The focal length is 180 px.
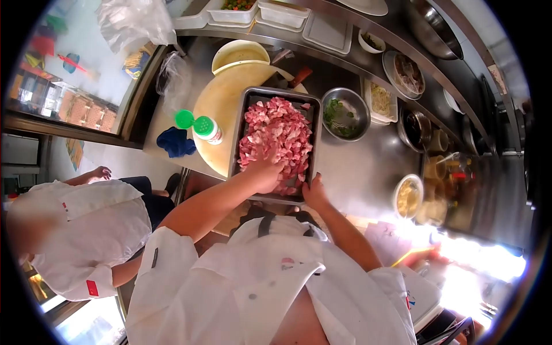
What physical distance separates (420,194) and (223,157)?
0.977 meters

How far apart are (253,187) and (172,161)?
0.484 m

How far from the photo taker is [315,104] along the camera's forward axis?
612 mm

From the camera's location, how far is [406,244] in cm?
173.5

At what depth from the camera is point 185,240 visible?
304 mm

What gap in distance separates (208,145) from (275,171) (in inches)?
11.53

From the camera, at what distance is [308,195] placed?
0.562 meters

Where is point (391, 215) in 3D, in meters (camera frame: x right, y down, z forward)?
(0.668, 0.284, 0.776)

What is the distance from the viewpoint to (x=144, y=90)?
1.937 ft

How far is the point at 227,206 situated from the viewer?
1.318ft

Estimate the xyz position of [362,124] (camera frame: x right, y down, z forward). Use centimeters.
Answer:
(39.3, -16.9, 66.7)

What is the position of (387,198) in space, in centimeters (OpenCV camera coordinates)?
(60.3, 17.6, 74.8)

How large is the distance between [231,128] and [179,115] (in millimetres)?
232

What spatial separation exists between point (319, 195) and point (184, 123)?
46.2cm

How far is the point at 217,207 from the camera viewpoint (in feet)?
1.280

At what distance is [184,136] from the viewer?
68.2 centimetres

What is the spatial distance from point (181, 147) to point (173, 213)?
1.336 ft

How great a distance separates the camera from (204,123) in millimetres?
459
